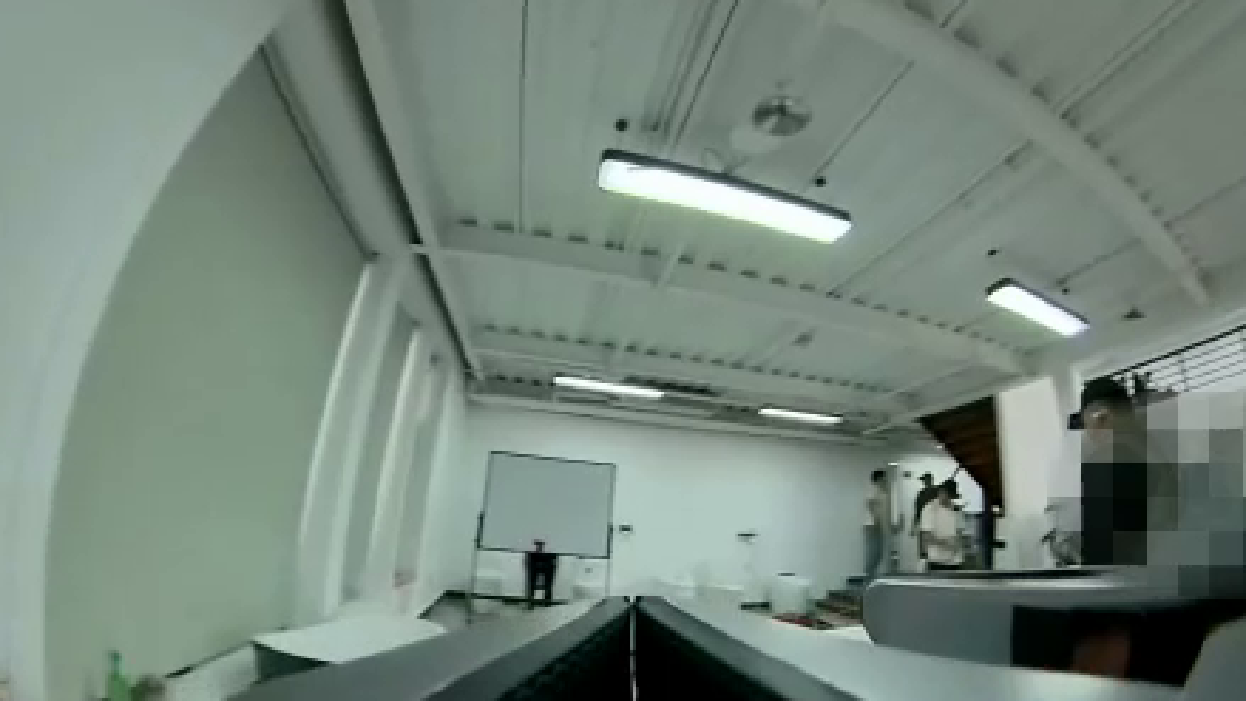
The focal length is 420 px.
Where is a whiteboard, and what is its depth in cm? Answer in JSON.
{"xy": [546, 509], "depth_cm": 381.9}
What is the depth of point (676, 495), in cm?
455.8
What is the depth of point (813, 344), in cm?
387.4
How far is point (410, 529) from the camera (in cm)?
349.1
